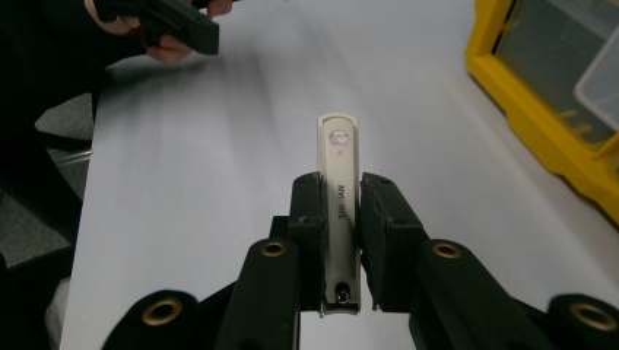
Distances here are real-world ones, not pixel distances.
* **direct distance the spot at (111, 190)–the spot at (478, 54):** 337 millimeters
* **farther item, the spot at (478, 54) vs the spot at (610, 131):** The spot at (478, 54)
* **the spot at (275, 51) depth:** 352 millimeters
